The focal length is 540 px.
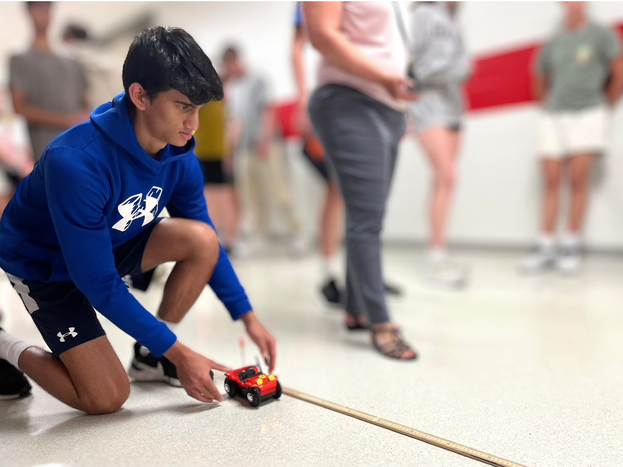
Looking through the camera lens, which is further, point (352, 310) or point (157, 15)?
point (157, 15)

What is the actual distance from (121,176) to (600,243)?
286 cm

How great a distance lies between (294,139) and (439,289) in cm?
262

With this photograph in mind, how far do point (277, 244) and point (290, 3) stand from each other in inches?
79.4

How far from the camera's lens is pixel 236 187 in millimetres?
4858

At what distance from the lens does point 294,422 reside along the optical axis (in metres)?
1.18

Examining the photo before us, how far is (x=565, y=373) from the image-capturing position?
4.81ft

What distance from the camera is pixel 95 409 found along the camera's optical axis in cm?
121

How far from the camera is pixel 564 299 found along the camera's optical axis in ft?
7.50

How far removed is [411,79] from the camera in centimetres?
183

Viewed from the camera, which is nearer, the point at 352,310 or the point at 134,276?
the point at 134,276

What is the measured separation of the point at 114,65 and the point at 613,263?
2.90 metres

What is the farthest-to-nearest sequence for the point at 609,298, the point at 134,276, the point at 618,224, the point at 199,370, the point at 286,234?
the point at 286,234
the point at 618,224
the point at 609,298
the point at 134,276
the point at 199,370

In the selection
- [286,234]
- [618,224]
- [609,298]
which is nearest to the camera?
[609,298]

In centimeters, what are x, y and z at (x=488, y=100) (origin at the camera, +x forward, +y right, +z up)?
(350, 115, 86)

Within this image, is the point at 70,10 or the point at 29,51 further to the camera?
the point at 70,10

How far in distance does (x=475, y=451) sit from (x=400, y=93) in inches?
39.2

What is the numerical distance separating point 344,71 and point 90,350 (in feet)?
3.52

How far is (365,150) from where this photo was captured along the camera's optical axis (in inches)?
65.6

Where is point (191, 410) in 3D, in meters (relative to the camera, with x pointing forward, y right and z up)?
(1.25, -0.28, -0.41)

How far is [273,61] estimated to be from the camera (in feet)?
16.0

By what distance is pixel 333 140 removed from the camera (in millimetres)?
1705

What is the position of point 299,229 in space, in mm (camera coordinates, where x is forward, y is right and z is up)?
(4286, -93, 35)
